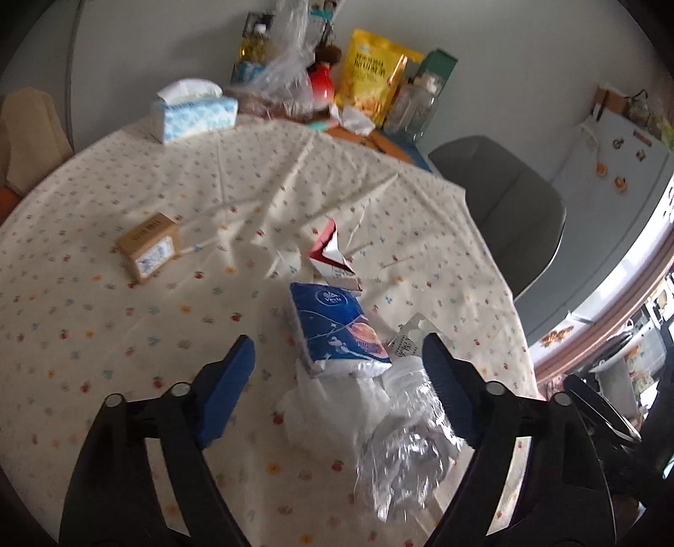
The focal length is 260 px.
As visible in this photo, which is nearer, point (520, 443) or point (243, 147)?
point (520, 443)

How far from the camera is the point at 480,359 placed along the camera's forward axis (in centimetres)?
21.1

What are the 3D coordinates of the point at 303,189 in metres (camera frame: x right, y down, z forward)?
(-0.041, -0.098, 0.306)

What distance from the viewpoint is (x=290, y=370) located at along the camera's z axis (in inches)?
6.11

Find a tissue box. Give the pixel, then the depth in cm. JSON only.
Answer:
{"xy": [194, 112], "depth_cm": 29.7}

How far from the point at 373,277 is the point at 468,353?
11.8cm

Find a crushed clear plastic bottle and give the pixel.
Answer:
[405, 446]

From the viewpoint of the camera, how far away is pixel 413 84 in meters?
0.584

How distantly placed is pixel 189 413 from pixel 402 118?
810 mm

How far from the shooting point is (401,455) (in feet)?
0.351

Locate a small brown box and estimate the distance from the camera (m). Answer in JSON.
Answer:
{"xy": [148, 248], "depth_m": 0.144}

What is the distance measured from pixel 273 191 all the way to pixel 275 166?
0.072 meters

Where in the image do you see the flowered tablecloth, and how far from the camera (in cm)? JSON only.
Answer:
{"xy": [127, 320], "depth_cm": 13.2}

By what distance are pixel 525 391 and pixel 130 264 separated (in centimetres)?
37.4

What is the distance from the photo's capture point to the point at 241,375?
0.091m

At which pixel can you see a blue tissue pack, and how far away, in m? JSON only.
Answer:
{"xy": [337, 324], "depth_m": 0.152}

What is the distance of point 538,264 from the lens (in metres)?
0.511

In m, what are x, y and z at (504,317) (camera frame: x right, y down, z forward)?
(0.208, 0.059, 0.269)

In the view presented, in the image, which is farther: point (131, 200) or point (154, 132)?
point (154, 132)

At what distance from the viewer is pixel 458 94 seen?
71.7 cm

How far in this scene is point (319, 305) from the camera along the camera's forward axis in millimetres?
164

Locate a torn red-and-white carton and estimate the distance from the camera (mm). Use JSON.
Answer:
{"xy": [333, 257], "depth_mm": 228}

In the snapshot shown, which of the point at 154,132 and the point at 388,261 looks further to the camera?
the point at 154,132
